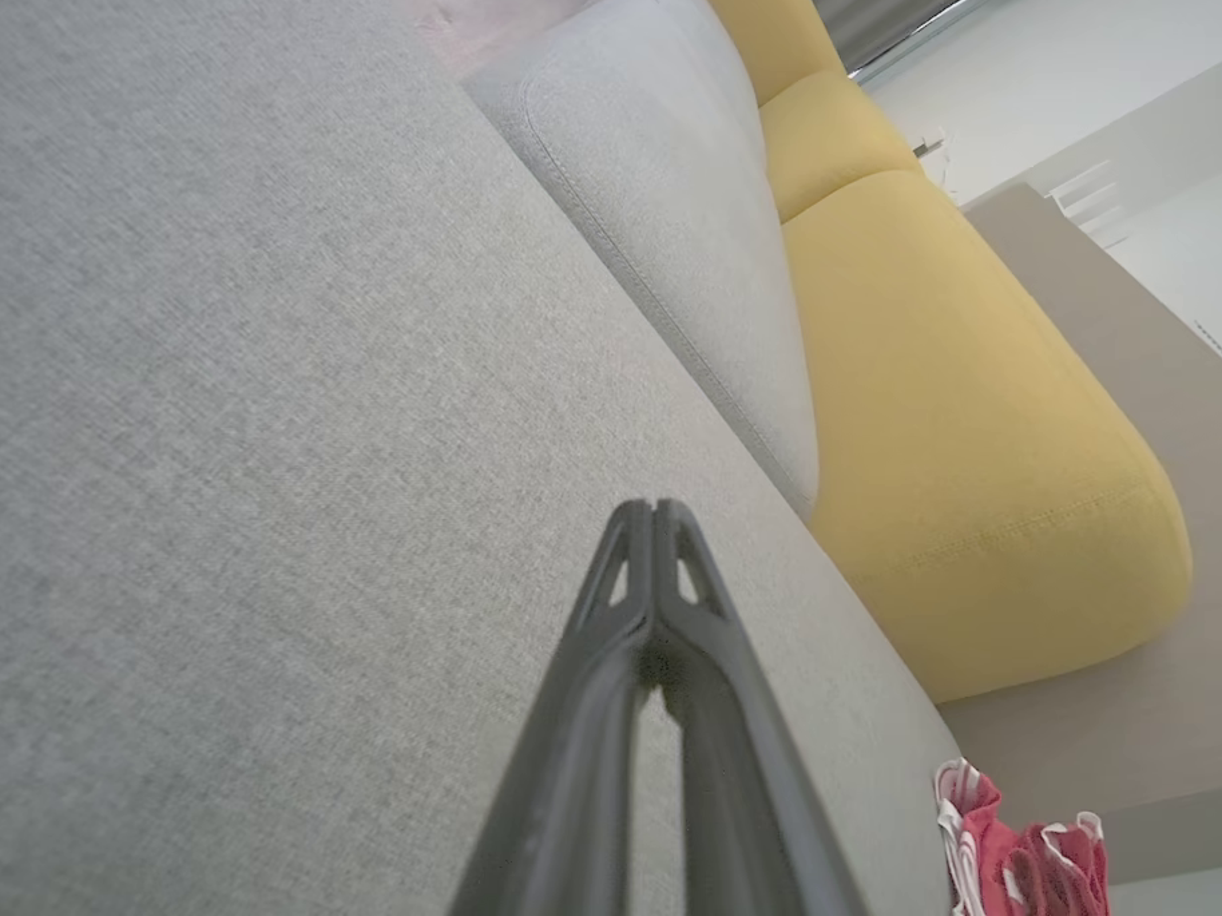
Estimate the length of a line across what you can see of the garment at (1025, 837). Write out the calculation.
Actual size ≈ 10.1 cm
Opposite edges: (944, 837), (1103, 837)
Size in pixels = 1103 − 944 = 159 px
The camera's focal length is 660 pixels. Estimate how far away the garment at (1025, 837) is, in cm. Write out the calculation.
Distance = focal length × actual size ÷ size in pixels = 660 × 10.1 ÷ 159 = 41.9 cm
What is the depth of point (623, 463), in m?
0.293
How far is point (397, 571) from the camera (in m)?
0.174
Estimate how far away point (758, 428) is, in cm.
67.4
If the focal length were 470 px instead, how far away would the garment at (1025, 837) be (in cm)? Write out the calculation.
Distance = focal length × actual size ÷ size in pixels = 470 × 10.1 ÷ 159 = 29.9 cm
